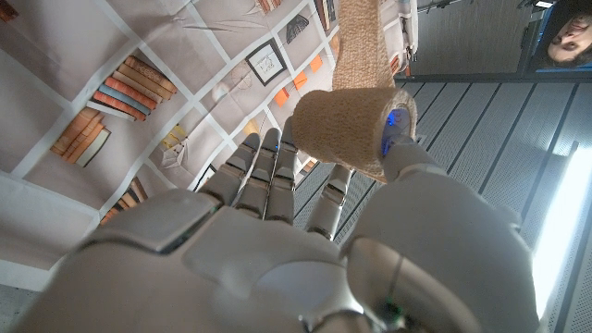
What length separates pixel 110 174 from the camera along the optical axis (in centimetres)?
49.9

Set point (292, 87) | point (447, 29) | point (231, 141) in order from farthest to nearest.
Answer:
point (447, 29)
point (292, 87)
point (231, 141)

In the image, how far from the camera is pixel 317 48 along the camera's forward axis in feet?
2.478

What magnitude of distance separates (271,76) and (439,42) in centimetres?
189.0

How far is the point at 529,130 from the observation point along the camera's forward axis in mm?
1344

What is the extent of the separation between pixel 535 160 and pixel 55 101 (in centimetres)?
204.8

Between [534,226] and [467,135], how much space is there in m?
0.708

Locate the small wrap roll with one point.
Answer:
(349,129)

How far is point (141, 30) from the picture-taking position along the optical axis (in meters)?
0.461

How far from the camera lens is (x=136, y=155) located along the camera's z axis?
1.723 ft

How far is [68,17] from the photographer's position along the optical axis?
1.283 ft

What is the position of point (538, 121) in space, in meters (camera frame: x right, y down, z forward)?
(1.576, -0.318, 1.357)

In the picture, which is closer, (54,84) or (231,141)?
(54,84)

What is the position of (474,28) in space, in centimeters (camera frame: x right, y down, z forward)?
(134.7, -103.4, 158.1)

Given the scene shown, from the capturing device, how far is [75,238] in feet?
1.598

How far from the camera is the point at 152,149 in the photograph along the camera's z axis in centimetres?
52.9

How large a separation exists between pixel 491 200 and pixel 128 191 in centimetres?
169.3

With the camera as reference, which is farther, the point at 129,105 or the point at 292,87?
the point at 292,87
